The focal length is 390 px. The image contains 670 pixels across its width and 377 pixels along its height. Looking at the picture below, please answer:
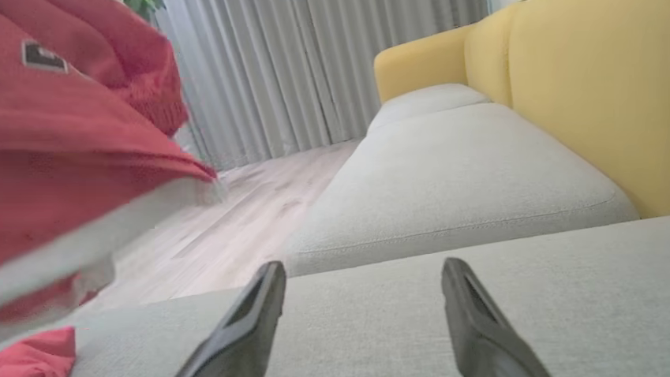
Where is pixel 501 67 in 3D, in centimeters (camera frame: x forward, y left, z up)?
(152.8, -64.1, 46.3)

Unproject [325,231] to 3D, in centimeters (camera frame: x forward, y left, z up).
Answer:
(65.3, 1.5, -7.3)

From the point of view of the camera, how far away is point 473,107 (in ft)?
4.553

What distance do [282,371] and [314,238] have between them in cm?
37.7

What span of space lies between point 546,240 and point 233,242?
160.9 centimetres

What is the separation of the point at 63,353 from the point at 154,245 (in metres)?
1.889

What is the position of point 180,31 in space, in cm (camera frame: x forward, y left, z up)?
(378.2, 138.5, 140.3)

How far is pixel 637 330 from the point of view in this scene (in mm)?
225

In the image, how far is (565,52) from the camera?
0.859m

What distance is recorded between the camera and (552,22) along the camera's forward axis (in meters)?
0.934

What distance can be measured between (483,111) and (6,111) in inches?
50.53

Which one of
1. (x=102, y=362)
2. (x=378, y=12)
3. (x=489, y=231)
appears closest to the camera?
(x=102, y=362)

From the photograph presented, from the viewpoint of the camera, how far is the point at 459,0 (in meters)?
3.276

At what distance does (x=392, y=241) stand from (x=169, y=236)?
6.440ft

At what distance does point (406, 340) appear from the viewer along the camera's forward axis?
274 millimetres

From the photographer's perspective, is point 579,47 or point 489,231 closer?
point 489,231

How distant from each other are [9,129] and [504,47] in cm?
160.3

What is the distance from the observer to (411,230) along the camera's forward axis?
1.921ft

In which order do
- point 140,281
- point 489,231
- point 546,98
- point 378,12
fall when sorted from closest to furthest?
point 489,231
point 546,98
point 140,281
point 378,12

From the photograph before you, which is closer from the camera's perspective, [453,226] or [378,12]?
[453,226]

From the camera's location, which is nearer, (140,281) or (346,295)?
(346,295)

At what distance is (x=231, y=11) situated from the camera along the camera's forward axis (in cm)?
365.3

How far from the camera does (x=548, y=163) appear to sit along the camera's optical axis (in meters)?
0.657
